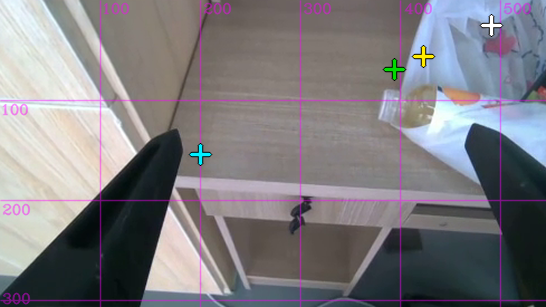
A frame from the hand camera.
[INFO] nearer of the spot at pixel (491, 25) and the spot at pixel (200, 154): spot at pixel (200, 154)
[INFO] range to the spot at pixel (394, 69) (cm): 50.7
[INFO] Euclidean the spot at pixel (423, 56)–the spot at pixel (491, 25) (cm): 15.9
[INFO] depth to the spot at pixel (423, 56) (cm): 45.9
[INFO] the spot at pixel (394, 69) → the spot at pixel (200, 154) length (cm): 29.1
